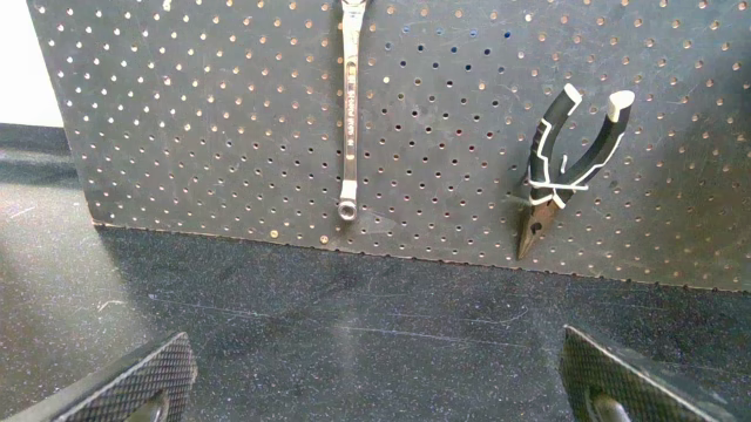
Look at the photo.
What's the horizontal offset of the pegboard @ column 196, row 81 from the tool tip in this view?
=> 7 inches left
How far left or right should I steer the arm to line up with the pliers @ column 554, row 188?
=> 5 inches right
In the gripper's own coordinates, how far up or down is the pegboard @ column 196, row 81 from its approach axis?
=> 1 inch up
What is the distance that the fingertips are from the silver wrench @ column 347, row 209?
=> 11 inches
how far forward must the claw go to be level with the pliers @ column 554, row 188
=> 9 inches
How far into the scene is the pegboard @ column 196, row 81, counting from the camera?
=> 13 inches
